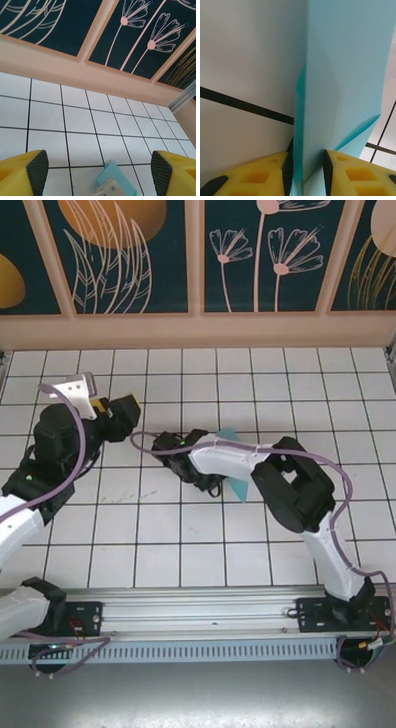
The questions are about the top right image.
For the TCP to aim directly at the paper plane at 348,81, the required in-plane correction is 2.7 centimetres right and 3.6 centimetres up.
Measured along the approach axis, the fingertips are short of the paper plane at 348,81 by 3.0 centimetres.
